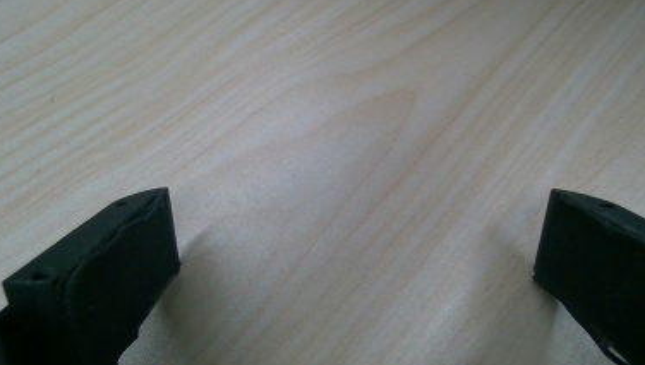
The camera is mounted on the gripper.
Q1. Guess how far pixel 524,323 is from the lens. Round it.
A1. roughly 4 inches

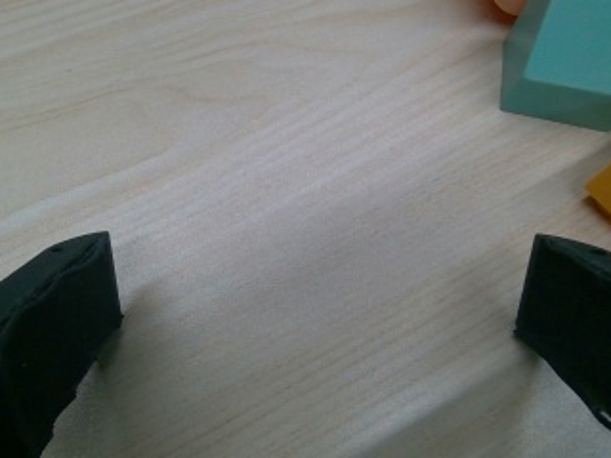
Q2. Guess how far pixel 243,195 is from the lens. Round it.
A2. roughly 4 inches

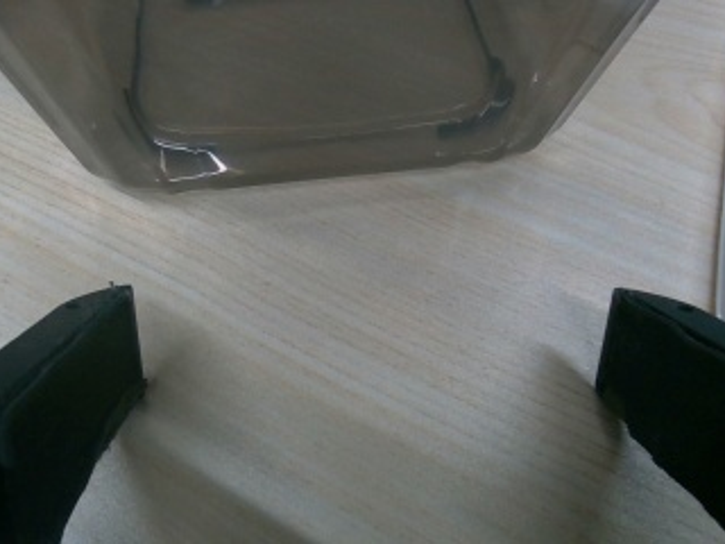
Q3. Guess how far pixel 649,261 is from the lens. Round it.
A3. roughly 5 inches

